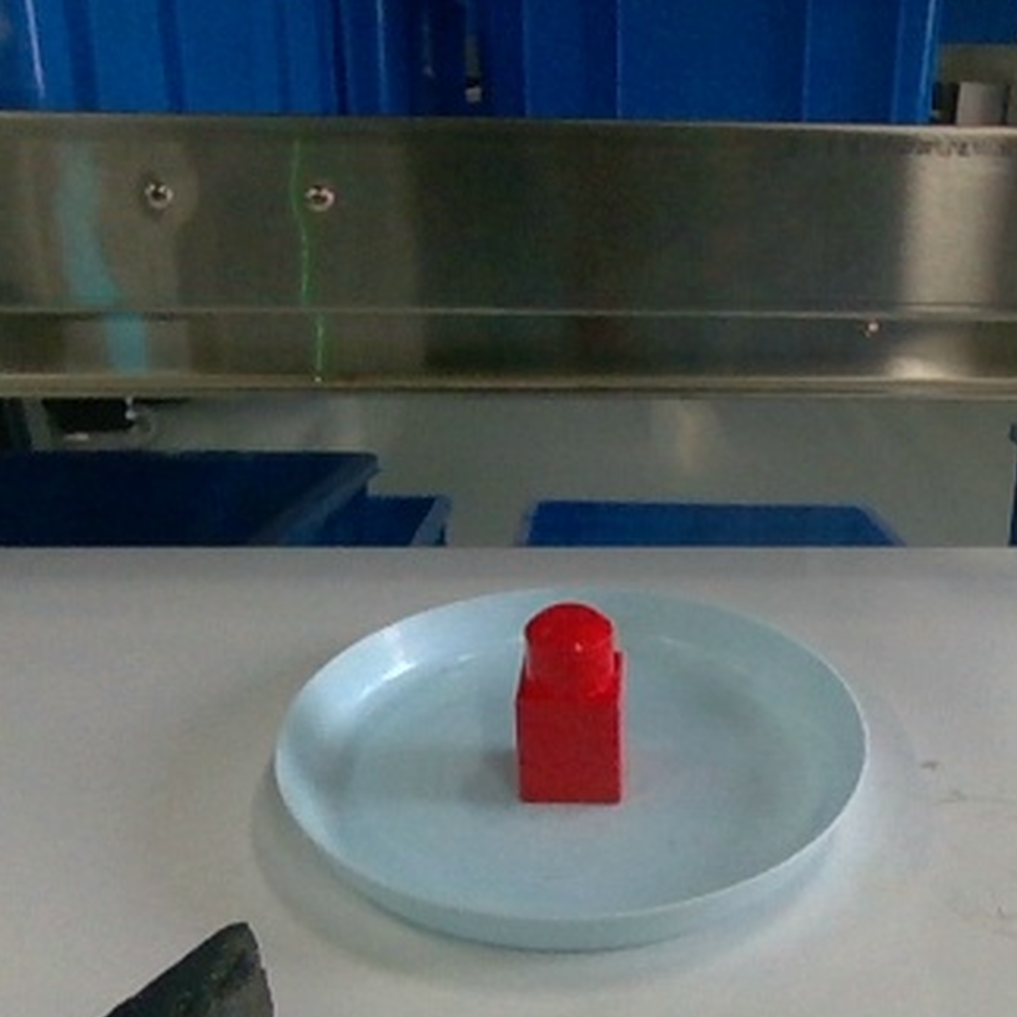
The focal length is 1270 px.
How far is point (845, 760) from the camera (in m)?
0.399
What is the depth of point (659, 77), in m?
0.921
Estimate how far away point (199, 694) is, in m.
0.447
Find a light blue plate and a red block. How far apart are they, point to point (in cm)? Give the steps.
Light blue plate: at (738, 820), depth ≈ 38.7 cm
Red block: at (571, 706), depth ≈ 37.1 cm
Difference across the image ≈ 6.1 cm
Depth difference = 38.7 - 37.1 = 1.6 cm
Total distance = sqrt(difference across the image^2 + depth difference^2) = sqrt(6.1^2 + 1.6^2) = 6.3 cm
